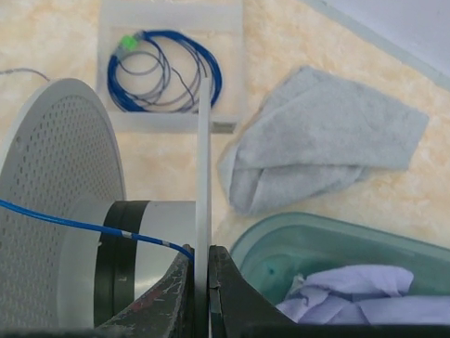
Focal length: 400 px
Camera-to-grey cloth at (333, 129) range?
Around 48.5 centimetres.
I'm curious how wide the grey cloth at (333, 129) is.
Around 15.9 centimetres.
